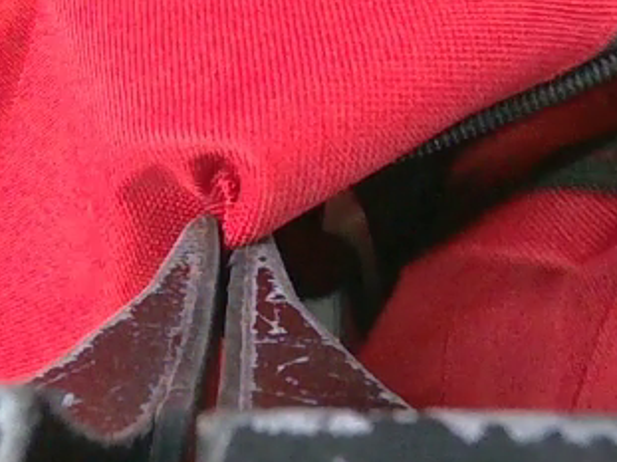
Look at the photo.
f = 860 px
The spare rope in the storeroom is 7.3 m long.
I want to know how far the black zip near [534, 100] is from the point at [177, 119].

Around 6.2 cm.

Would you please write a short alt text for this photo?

Worn gripper jaws pinch the red fabric edge of an item with a black zip.

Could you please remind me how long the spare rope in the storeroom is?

The spare rope in the storeroom is 7.3 m long.

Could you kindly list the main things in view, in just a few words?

Red fabric, black zip, worn gripper jaws

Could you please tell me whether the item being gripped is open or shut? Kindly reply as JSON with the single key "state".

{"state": "open"}

